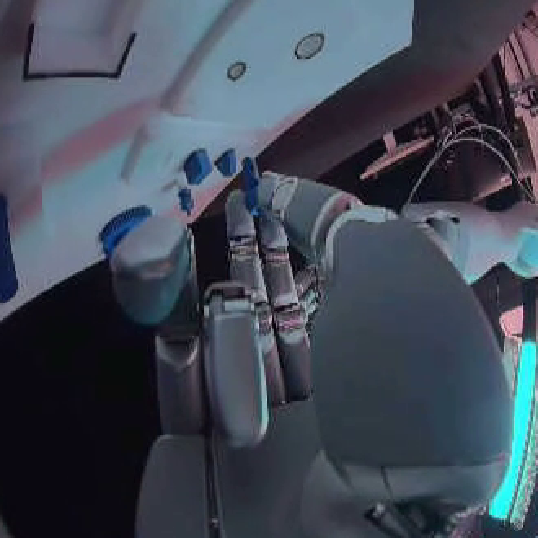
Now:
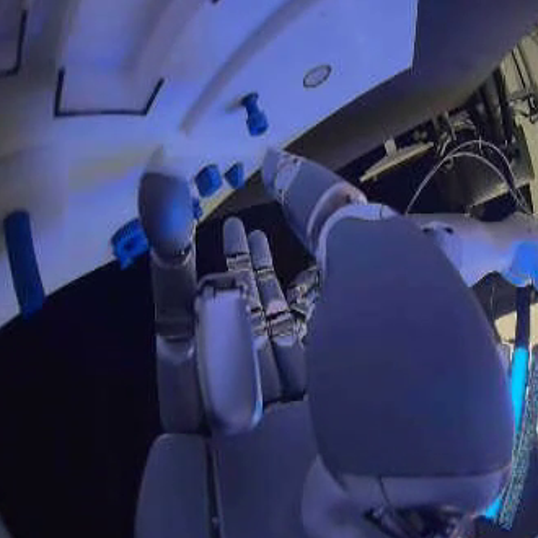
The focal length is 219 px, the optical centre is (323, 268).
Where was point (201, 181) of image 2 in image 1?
[190, 169]
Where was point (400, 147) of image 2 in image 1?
[400, 143]
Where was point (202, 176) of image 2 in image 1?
[191, 163]
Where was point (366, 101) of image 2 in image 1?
[364, 84]
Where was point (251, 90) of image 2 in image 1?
[239, 59]
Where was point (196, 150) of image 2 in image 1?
[183, 131]
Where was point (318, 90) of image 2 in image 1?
[312, 63]
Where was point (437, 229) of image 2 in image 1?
[442, 218]
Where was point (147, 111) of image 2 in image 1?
[120, 73]
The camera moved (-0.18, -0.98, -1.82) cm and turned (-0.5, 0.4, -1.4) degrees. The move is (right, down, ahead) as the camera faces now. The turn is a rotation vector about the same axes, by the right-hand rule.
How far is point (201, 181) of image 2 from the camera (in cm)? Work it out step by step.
In image 1: (190, 169)
Lens distortion: too large to triangulate
Estimated depth ≈ 17.5 cm
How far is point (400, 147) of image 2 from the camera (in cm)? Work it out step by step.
In image 1: (400, 143)
Lens distortion: too large to triangulate
Estimated depth ≈ 138.6 cm
